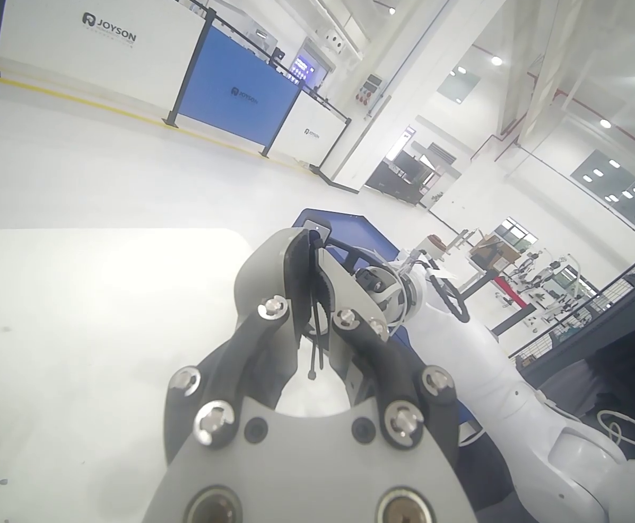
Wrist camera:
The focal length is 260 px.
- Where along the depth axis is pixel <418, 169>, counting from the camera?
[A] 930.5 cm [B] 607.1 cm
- [B] 607.1 cm
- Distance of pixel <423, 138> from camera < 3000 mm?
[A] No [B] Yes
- [A] No
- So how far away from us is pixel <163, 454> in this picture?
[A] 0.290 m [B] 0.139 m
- [A] 0.290 m
